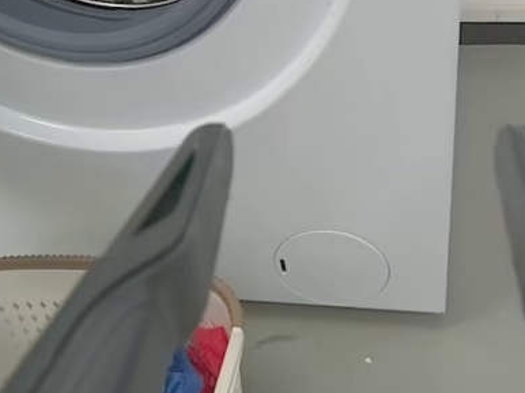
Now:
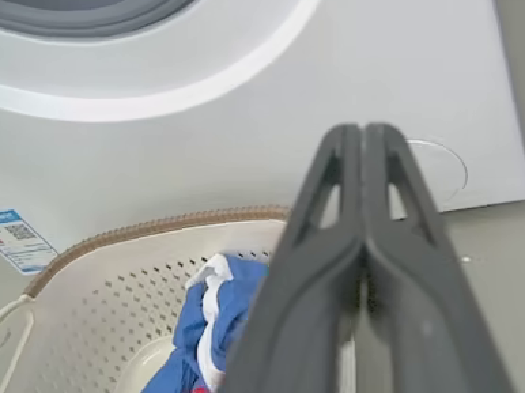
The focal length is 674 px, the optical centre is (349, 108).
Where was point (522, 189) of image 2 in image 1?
[438, 304]
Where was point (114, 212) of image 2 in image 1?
[26, 234]
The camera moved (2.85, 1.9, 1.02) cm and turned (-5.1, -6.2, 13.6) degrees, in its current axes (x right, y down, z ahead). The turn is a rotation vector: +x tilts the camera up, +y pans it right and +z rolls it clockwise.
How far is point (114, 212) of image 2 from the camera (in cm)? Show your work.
Match in image 1: (26, 234)
Lens distortion: small
With the camera's turn undone = (26, 234) rotated by (5.1, 6.2, -13.6) degrees = (144, 229)
Parallax in x = 144 - 114 = 30 px
Pixels from centre = 144 - 349 = -205 px
Depth = (focal length * move right - pixels from centre * move ahead) / parallax = (674 * 2.85 - (-205) * 1.02) / 30 = (1920.9 - (-209.1)) / 30 = 2130 / 30 = 71.0 cm
